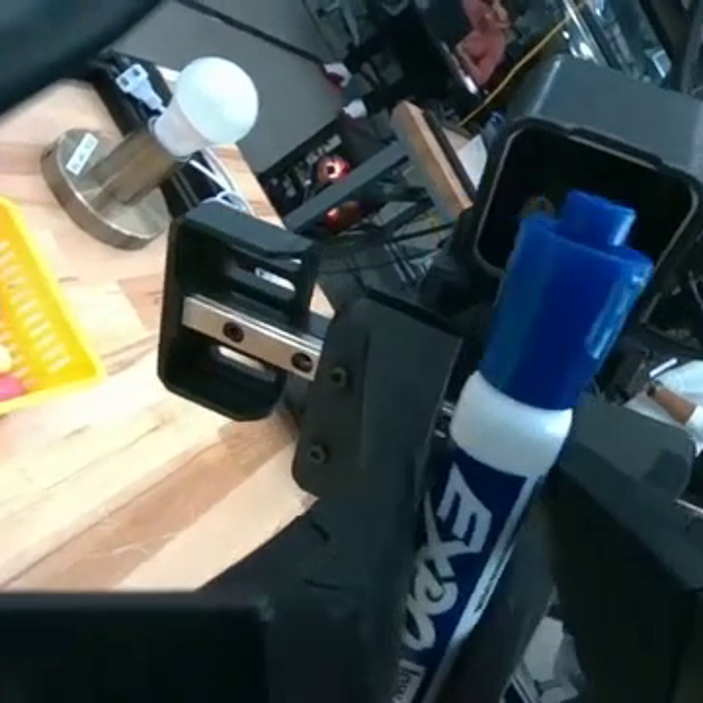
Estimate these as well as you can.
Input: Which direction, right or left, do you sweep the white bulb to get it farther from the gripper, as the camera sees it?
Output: Left
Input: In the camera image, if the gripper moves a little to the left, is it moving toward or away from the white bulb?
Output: Toward
